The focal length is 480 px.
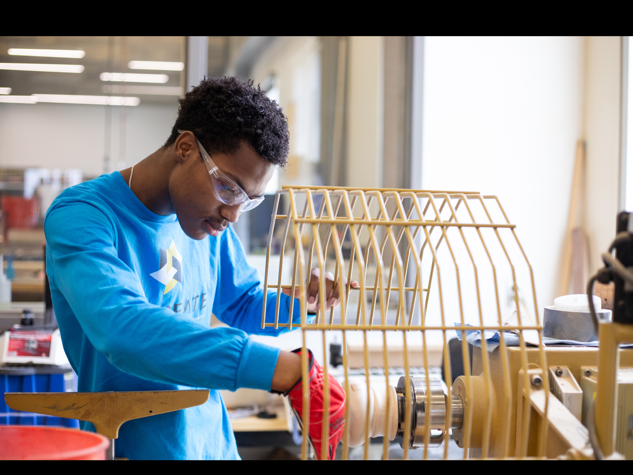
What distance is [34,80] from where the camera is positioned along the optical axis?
279cm

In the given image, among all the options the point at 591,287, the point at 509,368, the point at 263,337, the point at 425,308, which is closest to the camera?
the point at 591,287

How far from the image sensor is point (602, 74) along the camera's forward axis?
284 cm

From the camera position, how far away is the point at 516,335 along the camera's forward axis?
100 centimetres

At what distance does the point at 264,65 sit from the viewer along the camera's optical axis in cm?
312

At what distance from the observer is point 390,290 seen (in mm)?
1085

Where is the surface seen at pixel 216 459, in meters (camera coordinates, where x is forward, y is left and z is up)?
(1.16, 0.24, -0.53)

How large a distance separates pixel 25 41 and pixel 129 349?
2836mm

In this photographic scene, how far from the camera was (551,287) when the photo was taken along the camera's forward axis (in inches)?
117

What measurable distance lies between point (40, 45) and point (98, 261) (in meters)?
2.62

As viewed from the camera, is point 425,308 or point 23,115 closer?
point 425,308

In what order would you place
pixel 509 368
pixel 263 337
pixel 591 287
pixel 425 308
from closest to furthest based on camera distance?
pixel 591 287
pixel 509 368
pixel 425 308
pixel 263 337

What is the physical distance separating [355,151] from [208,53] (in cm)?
110

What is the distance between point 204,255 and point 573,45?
2.77 m

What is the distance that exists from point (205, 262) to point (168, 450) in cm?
46

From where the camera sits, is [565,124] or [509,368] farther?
[565,124]

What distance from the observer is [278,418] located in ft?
7.23

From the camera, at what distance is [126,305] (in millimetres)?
725

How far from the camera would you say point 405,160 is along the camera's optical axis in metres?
2.98

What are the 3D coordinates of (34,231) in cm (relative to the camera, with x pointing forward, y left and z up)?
(282, 165, 3)

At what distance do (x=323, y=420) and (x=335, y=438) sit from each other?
0.13 meters

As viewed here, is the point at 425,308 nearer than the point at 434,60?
Yes

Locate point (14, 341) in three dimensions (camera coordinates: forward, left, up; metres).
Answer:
(1.70, 1.07, -0.37)
